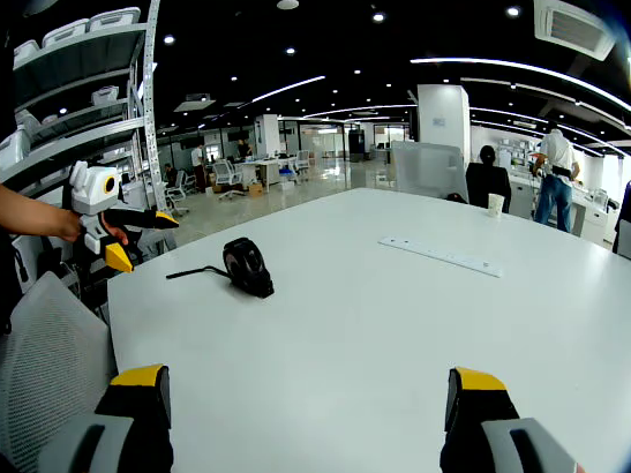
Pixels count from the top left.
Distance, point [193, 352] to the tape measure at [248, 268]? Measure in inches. 6.4
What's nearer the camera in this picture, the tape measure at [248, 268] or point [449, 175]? tape measure at [248, 268]
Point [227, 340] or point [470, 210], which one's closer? point [227, 340]
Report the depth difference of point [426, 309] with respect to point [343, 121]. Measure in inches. -187.2
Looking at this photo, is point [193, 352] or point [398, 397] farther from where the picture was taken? point [193, 352]
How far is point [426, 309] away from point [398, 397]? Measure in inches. 5.9
